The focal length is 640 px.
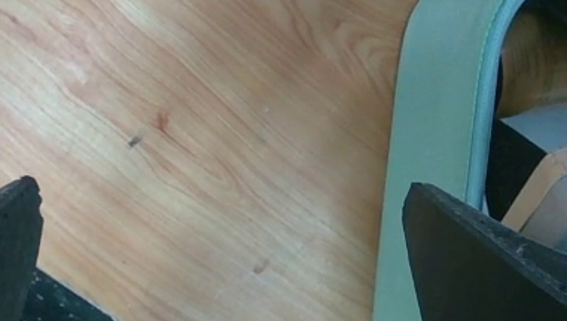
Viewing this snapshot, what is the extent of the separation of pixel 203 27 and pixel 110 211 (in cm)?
9.2

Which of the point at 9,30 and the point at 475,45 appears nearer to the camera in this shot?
the point at 475,45

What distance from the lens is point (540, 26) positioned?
0.966ft

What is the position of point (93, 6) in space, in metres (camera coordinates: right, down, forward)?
(-0.082, -0.066, 0.267)

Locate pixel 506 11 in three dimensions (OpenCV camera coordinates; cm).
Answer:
(7.0, -4.8, 20.8)

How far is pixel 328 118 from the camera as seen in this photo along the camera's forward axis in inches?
11.57

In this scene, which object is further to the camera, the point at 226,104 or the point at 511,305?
the point at 226,104

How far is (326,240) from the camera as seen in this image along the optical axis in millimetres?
306

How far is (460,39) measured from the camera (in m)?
0.231

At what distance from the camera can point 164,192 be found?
0.289 meters

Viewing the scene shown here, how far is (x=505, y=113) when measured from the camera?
300 millimetres

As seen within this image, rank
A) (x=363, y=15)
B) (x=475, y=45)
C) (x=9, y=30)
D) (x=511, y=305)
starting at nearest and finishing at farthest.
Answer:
1. (x=511, y=305)
2. (x=475, y=45)
3. (x=9, y=30)
4. (x=363, y=15)

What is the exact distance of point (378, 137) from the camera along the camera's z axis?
300 millimetres

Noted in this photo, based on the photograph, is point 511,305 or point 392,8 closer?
point 511,305

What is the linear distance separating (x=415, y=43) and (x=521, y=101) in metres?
0.064

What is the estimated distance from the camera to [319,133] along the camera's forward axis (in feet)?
0.967

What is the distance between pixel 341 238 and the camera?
1.007 ft

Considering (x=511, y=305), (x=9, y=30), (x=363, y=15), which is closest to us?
(x=511, y=305)

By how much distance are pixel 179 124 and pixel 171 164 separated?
0.061 ft

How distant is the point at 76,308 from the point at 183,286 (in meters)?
0.055

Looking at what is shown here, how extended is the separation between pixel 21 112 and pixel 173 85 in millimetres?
67

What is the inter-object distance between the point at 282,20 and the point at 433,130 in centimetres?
8.3

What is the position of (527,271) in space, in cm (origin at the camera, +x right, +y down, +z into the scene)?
(3.6, 1.6, 9.9)
